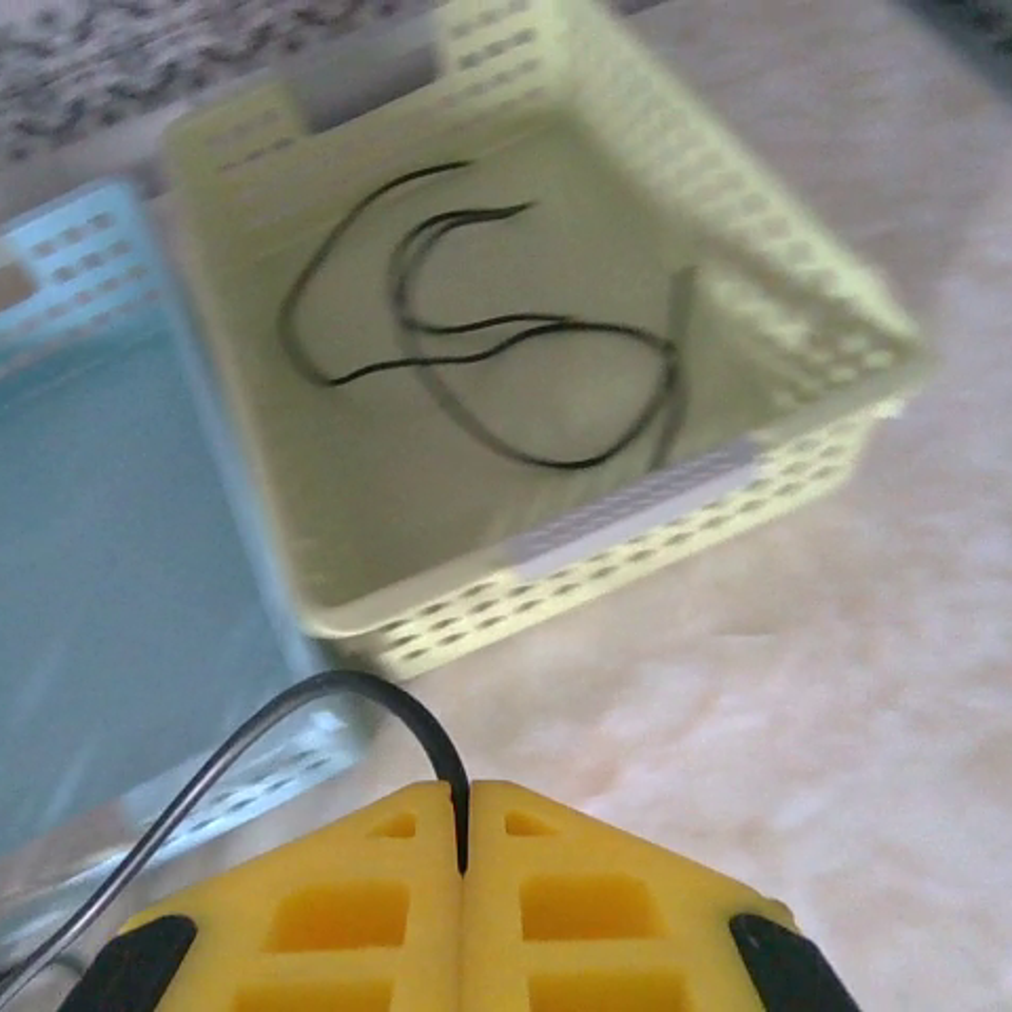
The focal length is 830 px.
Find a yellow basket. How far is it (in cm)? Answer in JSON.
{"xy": [422, 547], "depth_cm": 34.2}
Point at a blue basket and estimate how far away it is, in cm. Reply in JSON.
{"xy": [30, 612], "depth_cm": 37.0}
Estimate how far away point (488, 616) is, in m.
0.290
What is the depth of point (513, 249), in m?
0.412
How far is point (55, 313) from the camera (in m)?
0.415
